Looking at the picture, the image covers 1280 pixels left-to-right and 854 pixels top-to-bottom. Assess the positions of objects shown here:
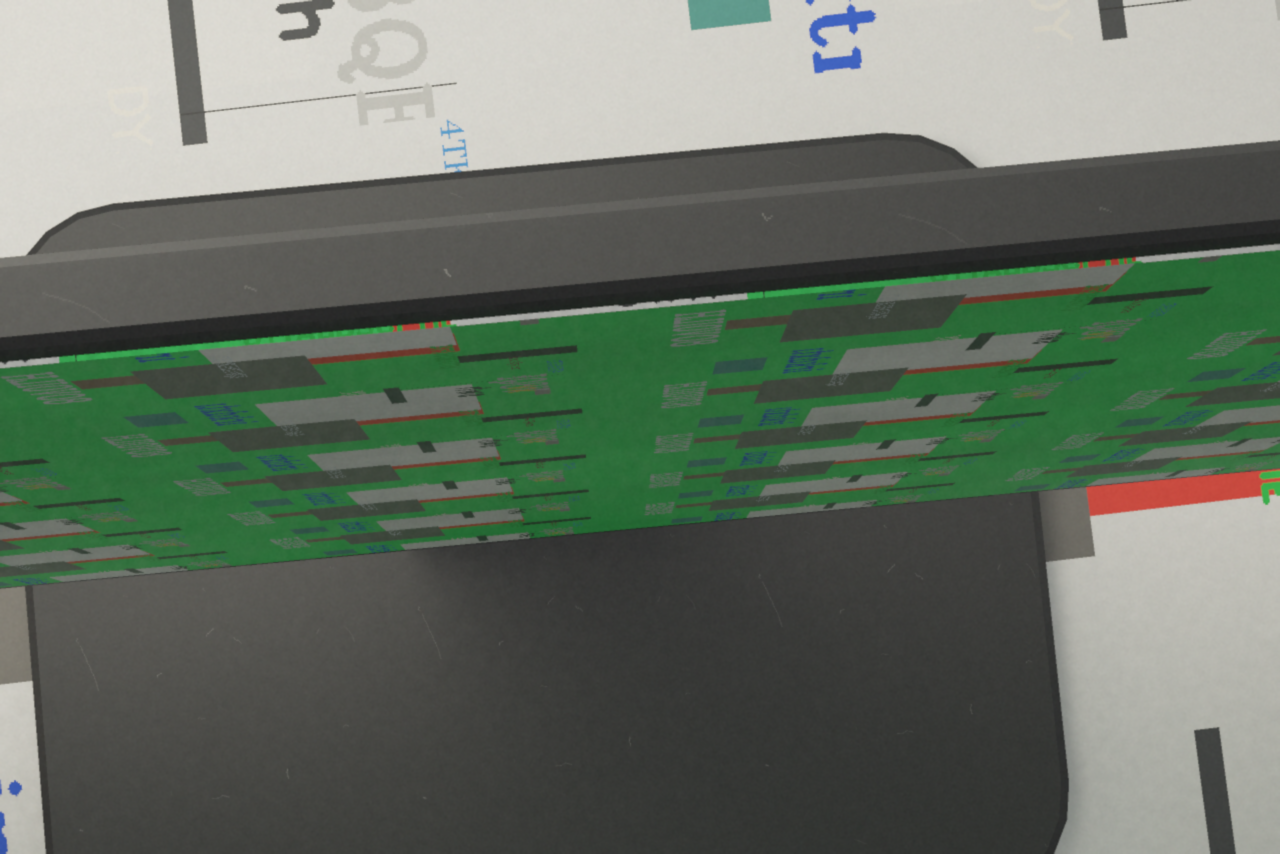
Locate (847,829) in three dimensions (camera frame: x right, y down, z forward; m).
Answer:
(0.044, 0.086, 0.732)

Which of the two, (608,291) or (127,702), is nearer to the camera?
(608,291)

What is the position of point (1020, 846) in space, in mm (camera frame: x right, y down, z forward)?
(81, 90, 732)

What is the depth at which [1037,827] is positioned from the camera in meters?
0.732

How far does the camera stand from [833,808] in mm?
732

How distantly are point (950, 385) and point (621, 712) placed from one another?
34.4 cm

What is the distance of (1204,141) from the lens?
75.7cm

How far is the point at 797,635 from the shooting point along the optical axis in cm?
73.6

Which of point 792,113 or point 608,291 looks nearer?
point 608,291

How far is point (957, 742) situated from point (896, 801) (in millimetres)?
18

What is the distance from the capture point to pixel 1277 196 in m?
0.294

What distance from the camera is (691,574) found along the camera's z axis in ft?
2.417

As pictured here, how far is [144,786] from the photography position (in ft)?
2.400

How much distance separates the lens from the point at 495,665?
735mm

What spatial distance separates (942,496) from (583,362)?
0.880ft

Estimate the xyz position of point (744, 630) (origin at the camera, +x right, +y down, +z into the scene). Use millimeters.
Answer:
(22, 44, 736)

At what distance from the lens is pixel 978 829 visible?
0.732m

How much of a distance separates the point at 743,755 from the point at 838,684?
0.084 feet

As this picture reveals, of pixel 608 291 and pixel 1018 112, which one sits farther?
pixel 1018 112

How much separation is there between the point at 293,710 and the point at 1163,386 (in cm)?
34.4

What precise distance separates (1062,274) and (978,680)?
0.436 meters
